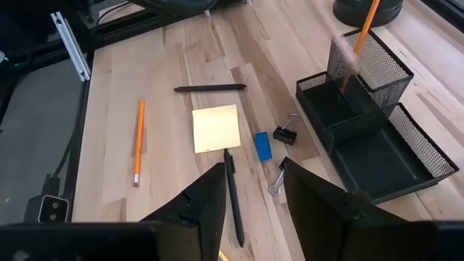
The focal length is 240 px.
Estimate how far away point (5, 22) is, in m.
0.618
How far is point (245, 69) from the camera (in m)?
0.466
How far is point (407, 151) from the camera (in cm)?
32.0
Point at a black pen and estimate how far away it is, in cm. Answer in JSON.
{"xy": [235, 200], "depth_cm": 33.2}
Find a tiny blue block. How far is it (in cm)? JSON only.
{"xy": [262, 140], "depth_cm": 37.2}
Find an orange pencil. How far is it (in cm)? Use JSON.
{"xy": [142, 101], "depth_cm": 47.1}
